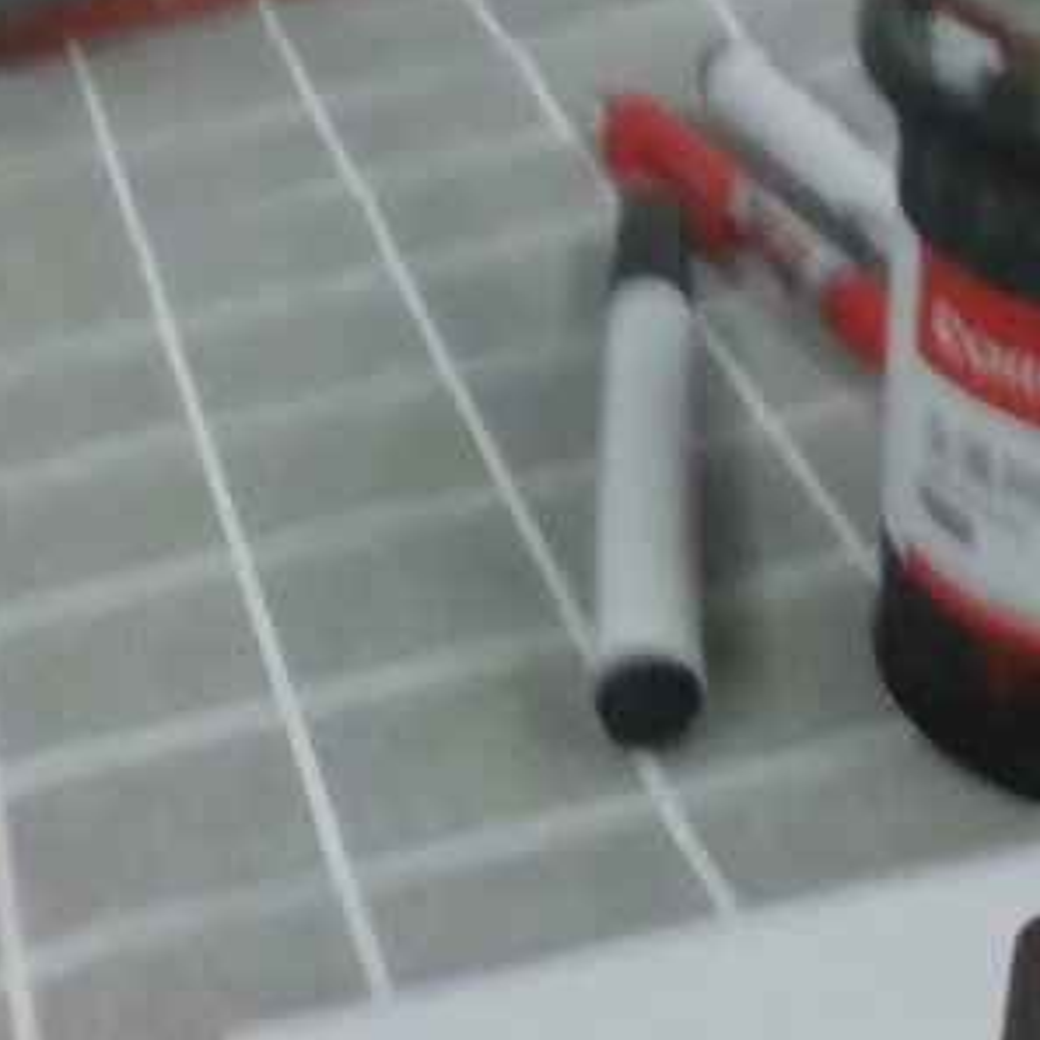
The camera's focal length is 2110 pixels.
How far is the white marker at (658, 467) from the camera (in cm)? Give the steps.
Real size ≈ 1.5 cm
Edges: (600, 467), (695, 467)
Size in pixels = 695 − 600 = 95 px
Distance = focal length × real size / size in pixels = 2110 × 1.5 / 95 = 33.3 cm
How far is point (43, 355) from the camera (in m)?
0.420
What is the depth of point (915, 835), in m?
0.298
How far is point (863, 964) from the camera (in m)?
0.277
